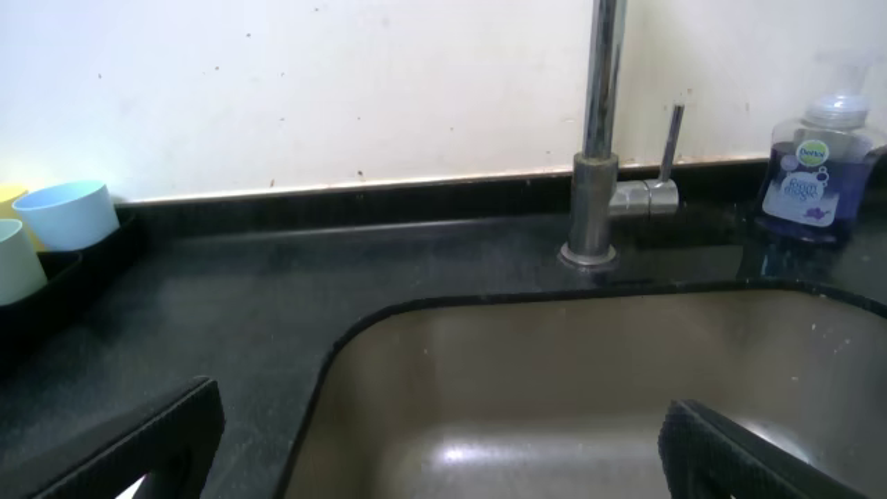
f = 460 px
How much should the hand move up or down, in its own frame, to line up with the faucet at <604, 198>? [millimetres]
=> Down by 65 millimetres
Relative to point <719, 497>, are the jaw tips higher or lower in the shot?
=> Higher
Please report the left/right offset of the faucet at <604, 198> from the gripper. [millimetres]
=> Right by 133 millimetres
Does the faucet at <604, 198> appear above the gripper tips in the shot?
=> Yes
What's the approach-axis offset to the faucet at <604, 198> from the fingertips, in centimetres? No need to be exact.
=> 29 centimetres
